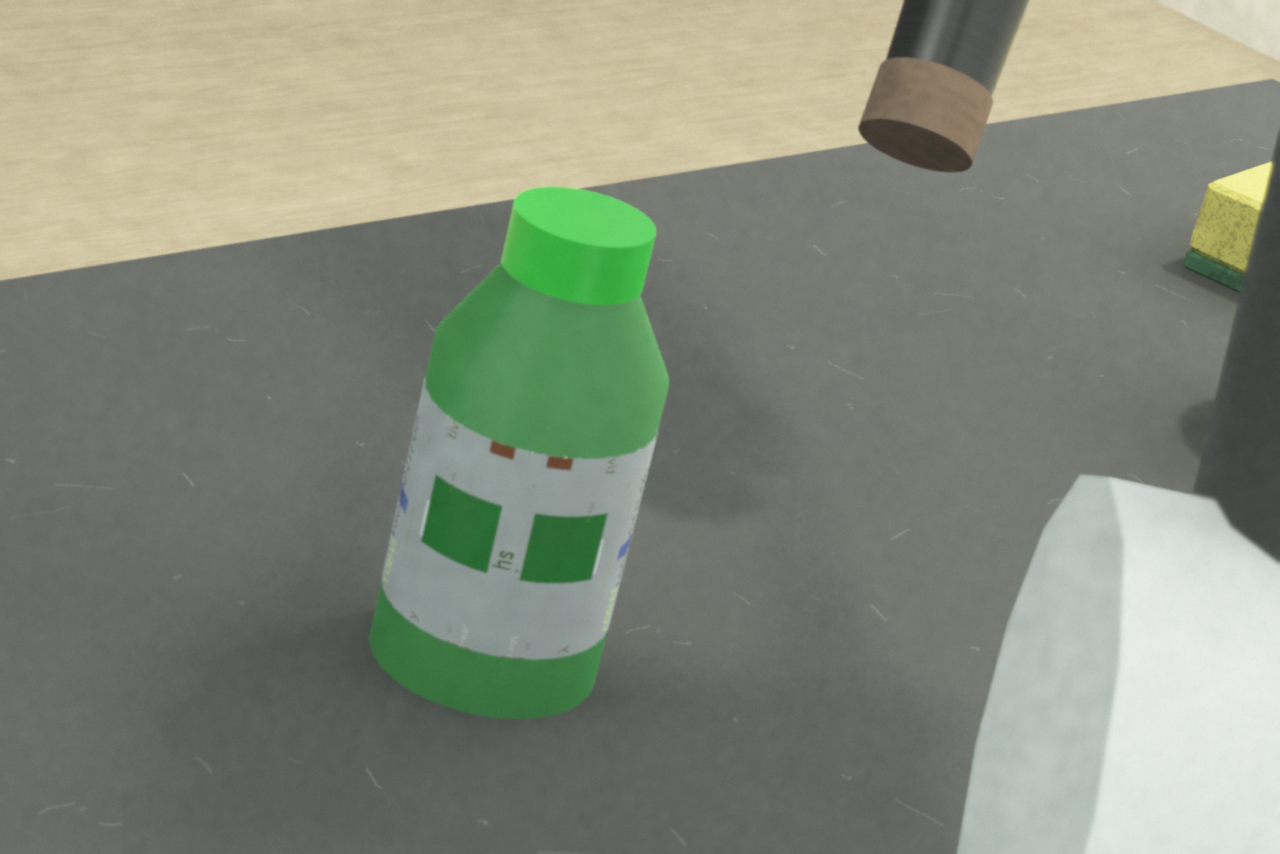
<question>What is the longest measurement of the bottle @ (526, 466) in inches? Digits only.</question>
<answer>4.5</answer>
<question>Find the true width of the bottle @ (526, 466). In inches, please. Digits only.</question>
<answer>2.0</answer>
